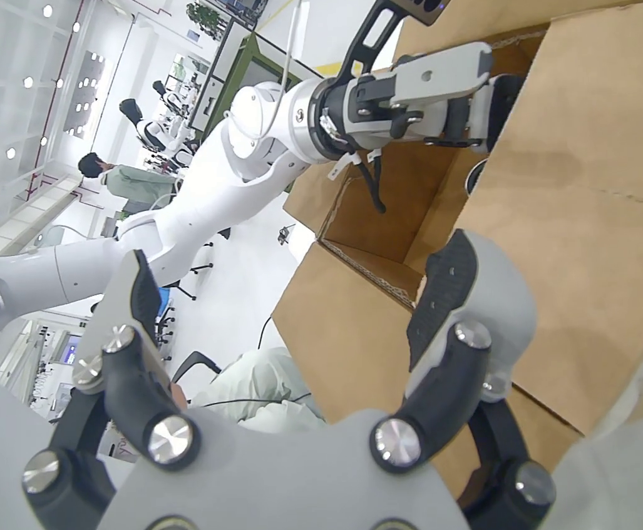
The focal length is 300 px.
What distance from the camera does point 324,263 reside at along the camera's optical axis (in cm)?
36.4

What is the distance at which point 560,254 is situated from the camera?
6.53 inches

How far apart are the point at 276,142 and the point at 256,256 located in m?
2.428

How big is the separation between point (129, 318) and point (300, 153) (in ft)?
0.740

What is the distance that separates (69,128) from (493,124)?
7.119m

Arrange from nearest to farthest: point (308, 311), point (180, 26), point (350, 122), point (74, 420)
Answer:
point (74, 420) < point (350, 122) < point (308, 311) < point (180, 26)

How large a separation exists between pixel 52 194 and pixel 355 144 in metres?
6.512

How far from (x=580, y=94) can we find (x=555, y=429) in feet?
0.607

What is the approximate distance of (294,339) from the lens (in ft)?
1.158

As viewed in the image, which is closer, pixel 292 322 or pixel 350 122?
pixel 350 122

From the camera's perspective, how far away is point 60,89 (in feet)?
15.118

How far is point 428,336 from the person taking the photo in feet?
0.285

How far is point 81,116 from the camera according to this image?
483.9 centimetres

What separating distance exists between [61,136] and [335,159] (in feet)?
23.060

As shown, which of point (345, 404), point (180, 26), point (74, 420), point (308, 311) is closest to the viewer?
point (74, 420)

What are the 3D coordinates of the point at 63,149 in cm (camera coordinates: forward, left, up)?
(482.8, 484.6, 212.8)

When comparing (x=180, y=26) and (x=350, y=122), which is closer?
(x=350, y=122)

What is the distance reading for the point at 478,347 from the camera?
7.5cm

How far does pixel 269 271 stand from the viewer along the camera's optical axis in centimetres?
235.3

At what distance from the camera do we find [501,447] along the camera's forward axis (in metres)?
0.075

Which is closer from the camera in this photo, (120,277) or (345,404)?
(120,277)

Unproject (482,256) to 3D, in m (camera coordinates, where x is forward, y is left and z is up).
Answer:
(0.088, -0.046, 0.002)

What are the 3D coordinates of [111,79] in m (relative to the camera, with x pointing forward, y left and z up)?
(4.882, 4.024, 3.516)
